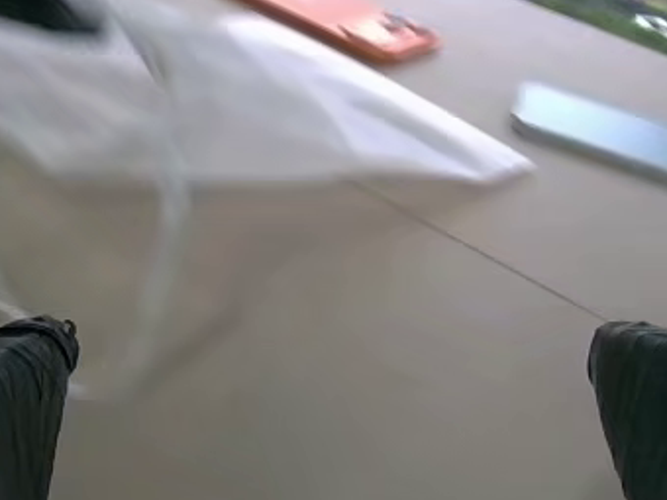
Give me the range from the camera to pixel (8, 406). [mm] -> Pixel (8, 406) sits about 76 mm away.
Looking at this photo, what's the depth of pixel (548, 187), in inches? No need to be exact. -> Roughly 15 in.
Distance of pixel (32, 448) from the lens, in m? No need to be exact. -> Approximately 0.08 m.
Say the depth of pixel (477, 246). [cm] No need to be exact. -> It's roughly 33 cm from the lens.
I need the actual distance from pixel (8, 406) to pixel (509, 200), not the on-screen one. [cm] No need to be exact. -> Straight line: 31 cm.
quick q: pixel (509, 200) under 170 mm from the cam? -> no
